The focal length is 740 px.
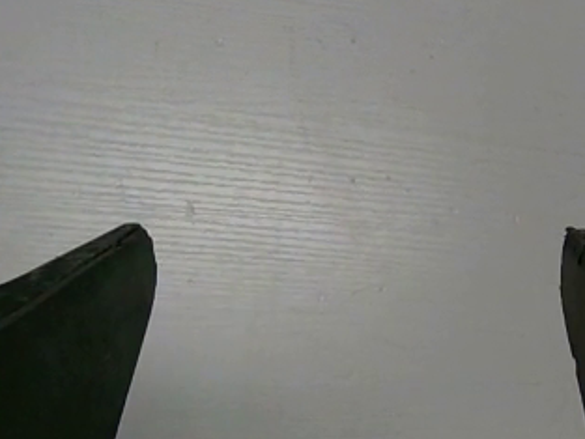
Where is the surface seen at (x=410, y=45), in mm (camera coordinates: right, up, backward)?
(62, 91, -376)

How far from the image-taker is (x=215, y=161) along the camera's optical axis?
0.347 m

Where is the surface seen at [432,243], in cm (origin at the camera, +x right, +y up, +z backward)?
(7.0, -1.2, -36.4)

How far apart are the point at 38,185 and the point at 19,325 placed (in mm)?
243

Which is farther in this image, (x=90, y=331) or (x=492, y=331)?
(x=492, y=331)

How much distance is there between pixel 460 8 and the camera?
385mm

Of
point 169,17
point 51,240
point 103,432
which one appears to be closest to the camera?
point 103,432

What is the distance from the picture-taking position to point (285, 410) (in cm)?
33.8

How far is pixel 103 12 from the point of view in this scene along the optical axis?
345mm

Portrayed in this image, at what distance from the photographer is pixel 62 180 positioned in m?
0.332

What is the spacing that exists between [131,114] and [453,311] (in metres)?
0.180

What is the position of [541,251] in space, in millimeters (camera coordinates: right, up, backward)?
(131, -17, -376)

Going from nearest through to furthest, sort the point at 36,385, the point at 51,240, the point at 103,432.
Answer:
the point at 36,385 → the point at 103,432 → the point at 51,240

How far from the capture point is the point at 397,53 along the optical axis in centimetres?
37.4

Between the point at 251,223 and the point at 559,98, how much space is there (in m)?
0.186

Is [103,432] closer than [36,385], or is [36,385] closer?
[36,385]

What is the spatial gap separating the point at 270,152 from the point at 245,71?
4.1 centimetres

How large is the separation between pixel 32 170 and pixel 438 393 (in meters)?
0.211

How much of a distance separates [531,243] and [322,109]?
0.130 meters

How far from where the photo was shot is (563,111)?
15.37 inches

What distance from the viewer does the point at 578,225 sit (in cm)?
38.2

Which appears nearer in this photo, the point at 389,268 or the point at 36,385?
the point at 36,385

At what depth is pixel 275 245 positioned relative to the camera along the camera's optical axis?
34.8 cm
